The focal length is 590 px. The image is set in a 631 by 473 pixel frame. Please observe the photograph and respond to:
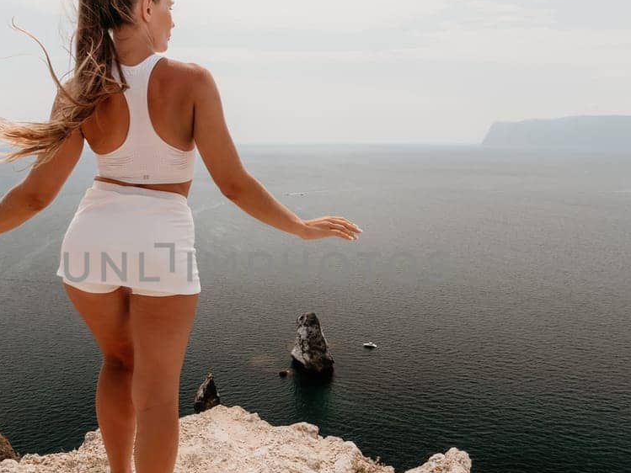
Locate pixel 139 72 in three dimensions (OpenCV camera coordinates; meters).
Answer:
(-0.84, -0.77, 2.72)

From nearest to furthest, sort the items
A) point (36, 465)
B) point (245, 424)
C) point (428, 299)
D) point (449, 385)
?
point (36, 465) → point (245, 424) → point (449, 385) → point (428, 299)

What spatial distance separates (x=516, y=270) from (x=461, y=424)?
127 ft

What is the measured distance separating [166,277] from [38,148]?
0.88 m

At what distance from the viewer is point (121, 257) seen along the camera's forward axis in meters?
2.79

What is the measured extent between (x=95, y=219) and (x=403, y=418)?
140 ft

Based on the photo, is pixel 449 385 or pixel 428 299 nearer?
pixel 449 385

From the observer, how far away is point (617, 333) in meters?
58.1

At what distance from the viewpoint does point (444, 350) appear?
52754 millimetres

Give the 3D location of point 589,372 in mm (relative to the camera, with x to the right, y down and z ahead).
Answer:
(21994, 11207, 50158)

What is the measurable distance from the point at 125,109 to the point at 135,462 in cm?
193

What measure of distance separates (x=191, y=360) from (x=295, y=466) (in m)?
43.8

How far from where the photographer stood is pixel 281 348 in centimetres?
5103

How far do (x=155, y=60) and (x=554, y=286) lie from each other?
245 ft

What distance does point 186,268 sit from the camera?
2908 mm

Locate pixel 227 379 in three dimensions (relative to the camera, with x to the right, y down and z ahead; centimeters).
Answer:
(-716, 1130, 4539)

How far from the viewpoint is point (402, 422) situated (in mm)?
42138

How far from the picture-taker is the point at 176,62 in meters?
2.78

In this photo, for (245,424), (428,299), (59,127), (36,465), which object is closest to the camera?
(59,127)

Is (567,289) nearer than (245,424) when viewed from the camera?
No

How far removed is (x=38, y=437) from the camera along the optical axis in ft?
118

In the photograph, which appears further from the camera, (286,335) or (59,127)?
(286,335)

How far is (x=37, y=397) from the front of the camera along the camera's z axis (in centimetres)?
4020
